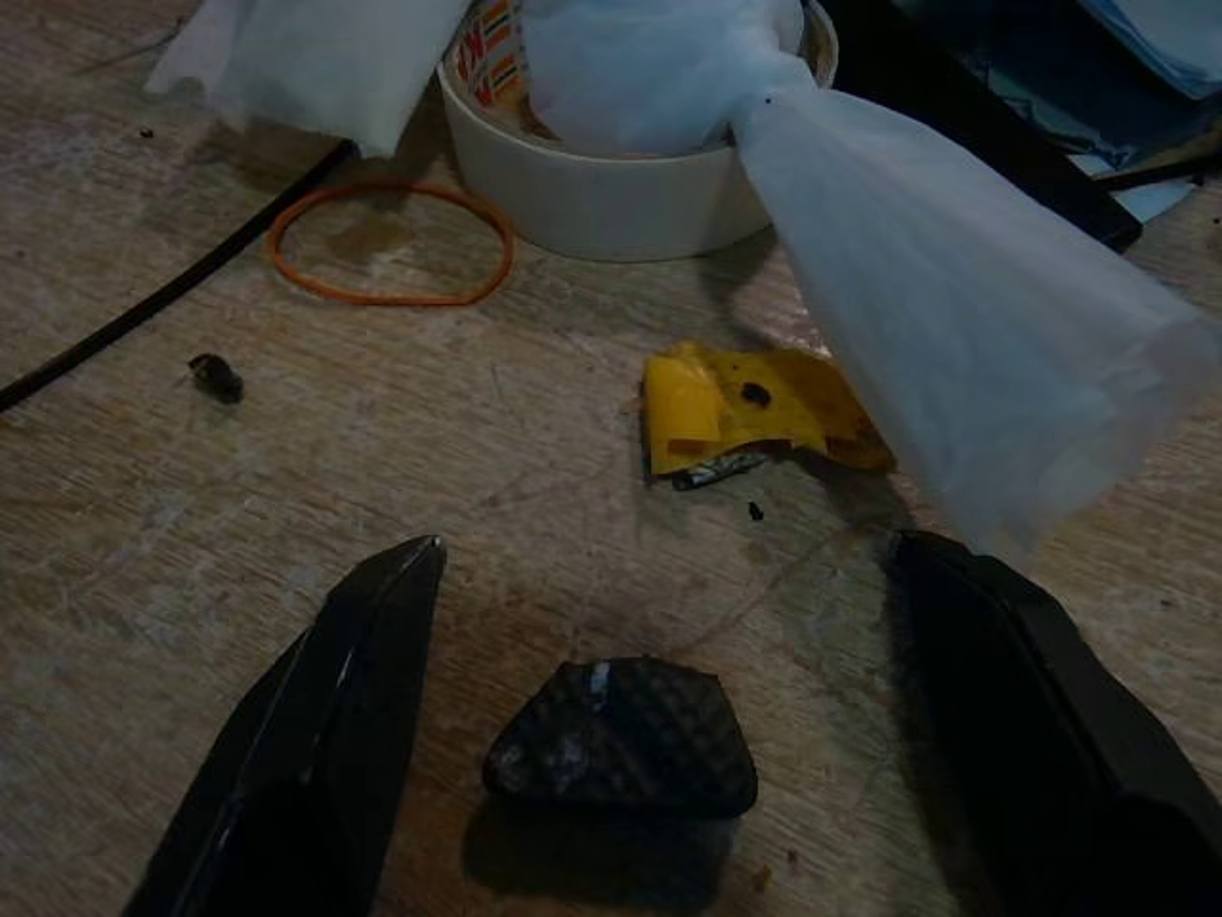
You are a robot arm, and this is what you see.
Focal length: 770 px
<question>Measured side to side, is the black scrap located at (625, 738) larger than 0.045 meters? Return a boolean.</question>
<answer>False</answer>
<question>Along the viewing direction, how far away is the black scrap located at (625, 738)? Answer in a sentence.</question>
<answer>The range from the camera to the black scrap located at (625, 738) is 9.1 centimeters.</answer>
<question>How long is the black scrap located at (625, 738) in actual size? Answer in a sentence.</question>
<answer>Lengthwise, the black scrap located at (625, 738) comes in at around 2.9 centimeters.</answer>
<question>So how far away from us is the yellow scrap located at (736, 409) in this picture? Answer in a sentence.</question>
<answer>The range from the camera to the yellow scrap located at (736, 409) is 12.0 centimeters.</answer>
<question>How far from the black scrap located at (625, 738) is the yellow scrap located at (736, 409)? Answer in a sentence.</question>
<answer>The black scrap located at (625, 738) lies at a distance from the yellow scrap located at (736, 409) of about 5.3 centimeters.</answer>
